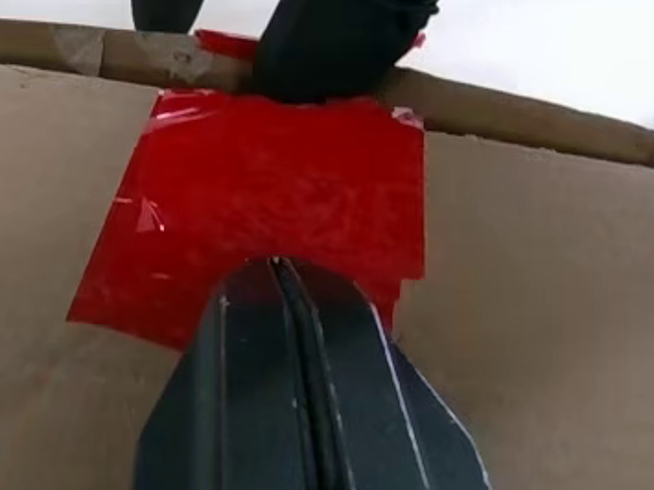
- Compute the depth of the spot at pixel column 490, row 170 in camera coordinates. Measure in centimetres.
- Maybe 12.2 cm.
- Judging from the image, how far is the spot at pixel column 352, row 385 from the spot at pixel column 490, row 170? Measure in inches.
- 2.6 in
